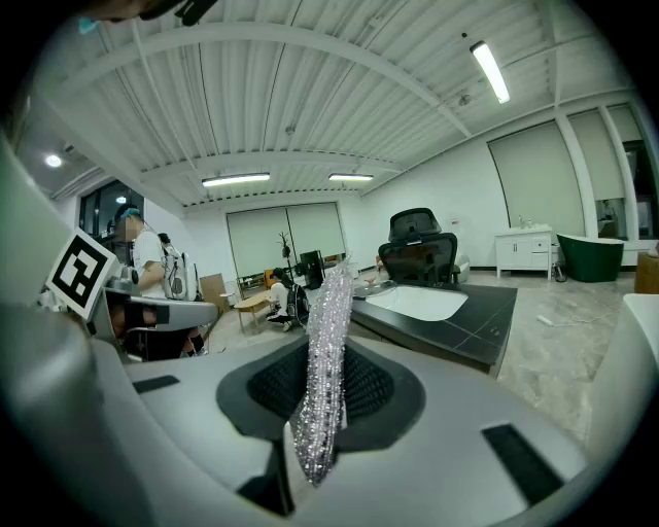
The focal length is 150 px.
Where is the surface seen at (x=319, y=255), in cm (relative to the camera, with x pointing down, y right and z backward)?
(-13.5, -24.9, -445.1)

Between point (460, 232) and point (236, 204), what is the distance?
563.1 centimetres

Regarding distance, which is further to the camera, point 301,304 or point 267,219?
point 267,219

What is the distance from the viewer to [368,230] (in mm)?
5409

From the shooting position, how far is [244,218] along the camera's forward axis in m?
4.01

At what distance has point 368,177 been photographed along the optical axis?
3.45 meters

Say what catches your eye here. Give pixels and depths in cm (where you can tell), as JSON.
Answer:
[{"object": "white oval basin", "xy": [417, 302], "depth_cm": 61.2}, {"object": "silvery mesh scrub cloth", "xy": [326, 339]}]

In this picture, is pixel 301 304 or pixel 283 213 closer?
pixel 301 304

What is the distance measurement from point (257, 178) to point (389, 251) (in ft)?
8.59

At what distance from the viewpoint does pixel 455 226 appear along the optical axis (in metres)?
2.85

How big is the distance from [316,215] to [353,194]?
5.379 ft

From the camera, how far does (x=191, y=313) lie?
0.13 m

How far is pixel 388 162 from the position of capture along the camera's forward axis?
3420mm

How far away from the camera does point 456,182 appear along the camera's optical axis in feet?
8.55

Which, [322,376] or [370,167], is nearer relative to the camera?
[322,376]

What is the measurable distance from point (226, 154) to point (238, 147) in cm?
25.8

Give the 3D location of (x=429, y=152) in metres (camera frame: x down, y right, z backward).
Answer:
(-2.516, 2.370, -2.817)

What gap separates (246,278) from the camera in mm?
4018
